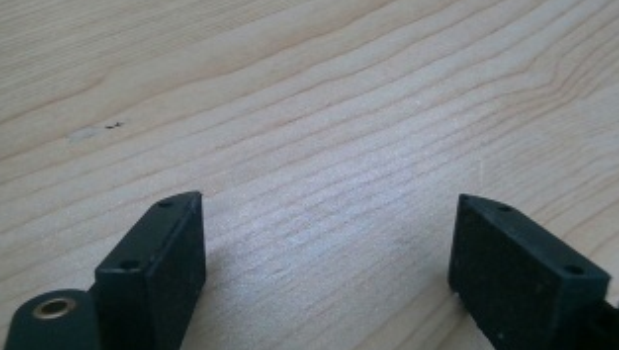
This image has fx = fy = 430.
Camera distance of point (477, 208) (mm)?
85 mm
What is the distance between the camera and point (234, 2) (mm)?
162 mm
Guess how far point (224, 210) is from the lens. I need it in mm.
114 mm
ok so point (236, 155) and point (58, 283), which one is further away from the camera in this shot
Point (236, 155)
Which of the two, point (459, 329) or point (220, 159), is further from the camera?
Point (220, 159)
